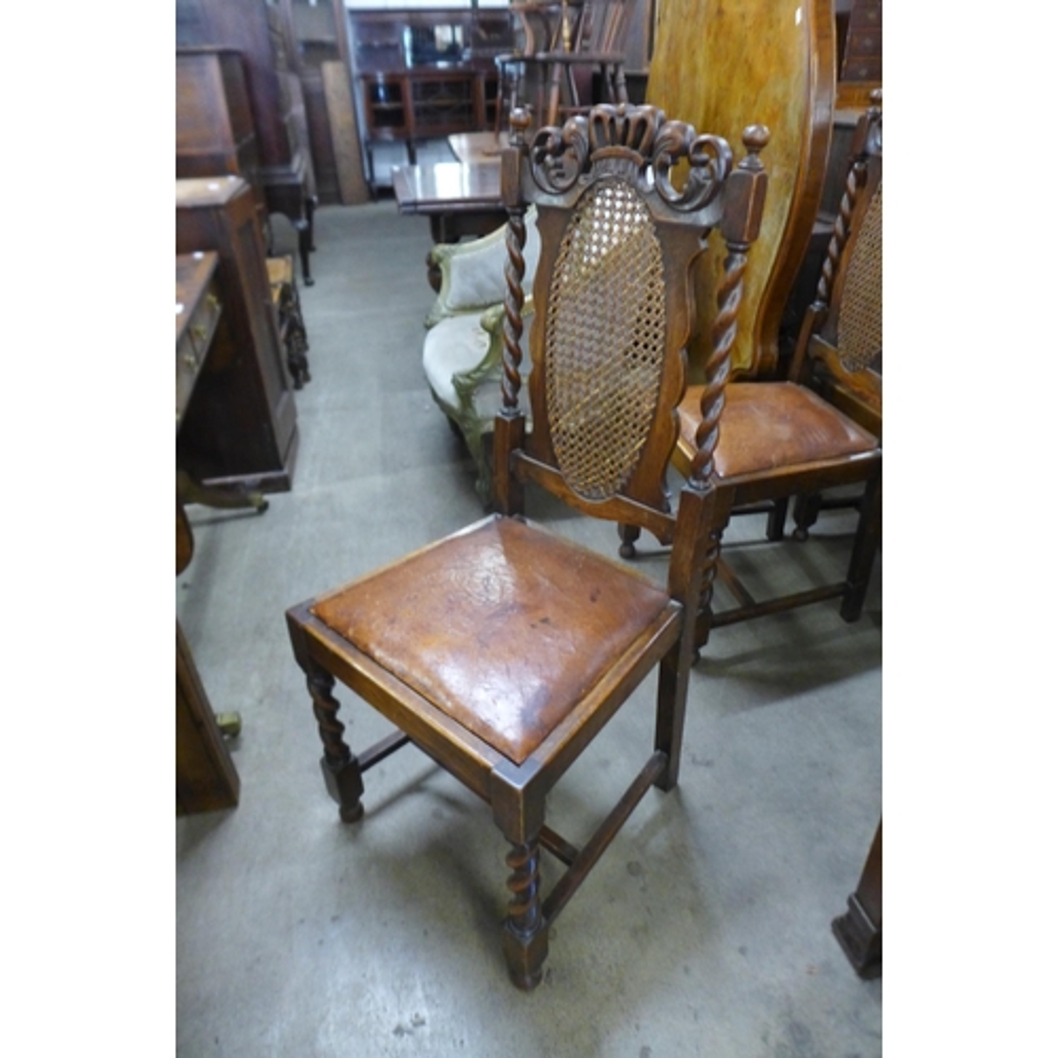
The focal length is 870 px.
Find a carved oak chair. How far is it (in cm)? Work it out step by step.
Location: (599, 449)
Opposite edges: (511, 976), (663, 119)
Apparent span = √((663 - 511)² + (976 - 119)²) = 870 px
True span ≈ 113.1 cm
Depth = focal length × true span / apparent span = 870 × 113.1 / 870 = 113.1 cm
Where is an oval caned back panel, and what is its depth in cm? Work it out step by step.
Location: (604, 341)
Opposite edges: (595, 498), (616, 180)
Apparent span = √((616 - 595)² + (498 - 180)²) = 319 px
True span ≈ 42.6 cm
Depth = focal length × true span / apparent span = 870 × 42.6 / 319 = 116.2 cm
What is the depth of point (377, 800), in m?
1.41
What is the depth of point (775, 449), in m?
1.45
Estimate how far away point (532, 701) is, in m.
1.02
